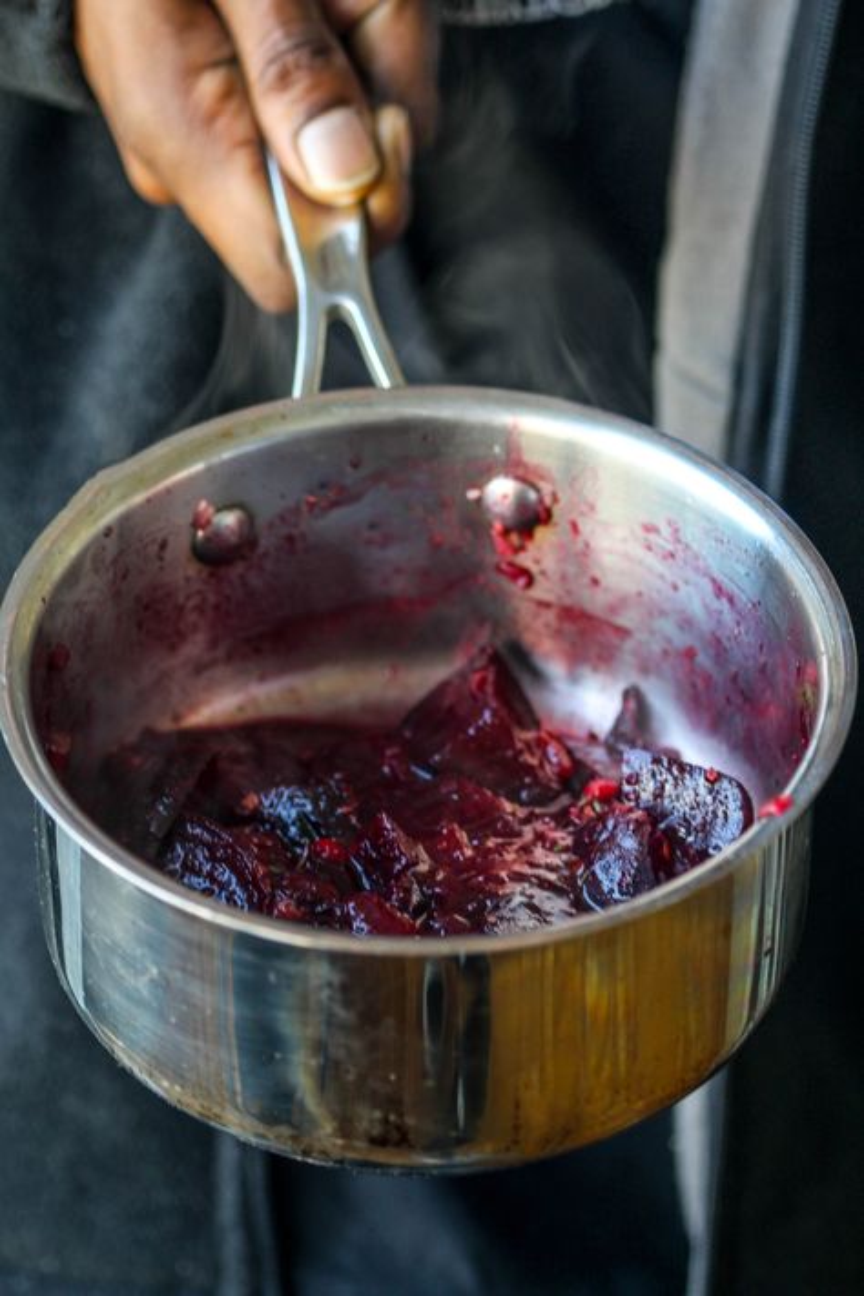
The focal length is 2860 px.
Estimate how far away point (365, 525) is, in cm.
62.5
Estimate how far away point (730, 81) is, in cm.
71.8
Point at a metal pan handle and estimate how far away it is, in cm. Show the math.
Pixel: (330, 285)
Edge pixels: (268, 152), (376, 385)
Size in pixels = √((376 - 268)² + (385 - 152)²) = 257 px
True size ≈ 5.5 cm
Distance from the camera = focal length × true size / size in pixels = 2860 × 5.5 / 257 = 61.2 cm
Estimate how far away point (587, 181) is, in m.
0.786
